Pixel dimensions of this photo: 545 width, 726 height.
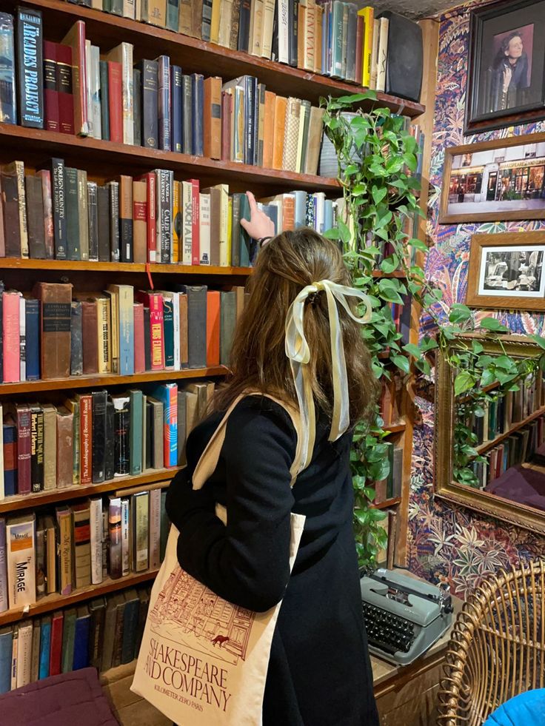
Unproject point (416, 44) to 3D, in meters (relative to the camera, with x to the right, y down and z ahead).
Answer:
(0.50, -1.11, 1.95)

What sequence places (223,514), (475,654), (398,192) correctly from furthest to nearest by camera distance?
(398,192)
(475,654)
(223,514)

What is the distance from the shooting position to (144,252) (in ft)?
5.05

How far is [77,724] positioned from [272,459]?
916 millimetres

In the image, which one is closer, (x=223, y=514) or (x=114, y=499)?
(x=223, y=514)

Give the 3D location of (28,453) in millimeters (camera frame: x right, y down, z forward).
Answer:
(-613, 227, 1408)

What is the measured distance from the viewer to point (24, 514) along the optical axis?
1.50m

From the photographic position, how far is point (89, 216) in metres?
1.44

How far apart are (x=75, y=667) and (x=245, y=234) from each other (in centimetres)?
134

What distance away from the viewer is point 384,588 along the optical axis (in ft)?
6.29

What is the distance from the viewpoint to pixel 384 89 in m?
1.93

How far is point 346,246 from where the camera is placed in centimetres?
188

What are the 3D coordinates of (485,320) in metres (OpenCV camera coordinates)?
(0.71, -0.14, 1.88)

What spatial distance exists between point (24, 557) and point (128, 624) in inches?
15.2

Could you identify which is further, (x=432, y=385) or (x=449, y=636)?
(x=432, y=385)

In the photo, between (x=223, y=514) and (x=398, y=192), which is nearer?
(x=223, y=514)

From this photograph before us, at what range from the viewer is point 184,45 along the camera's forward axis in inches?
58.6

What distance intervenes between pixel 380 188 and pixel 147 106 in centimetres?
79

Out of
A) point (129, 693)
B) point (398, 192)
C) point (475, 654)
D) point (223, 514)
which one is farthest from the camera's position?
point (398, 192)

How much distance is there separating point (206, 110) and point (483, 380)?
1.23 meters

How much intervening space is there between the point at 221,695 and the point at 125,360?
0.84 meters

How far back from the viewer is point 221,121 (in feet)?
5.27

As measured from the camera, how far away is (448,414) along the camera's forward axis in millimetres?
2055
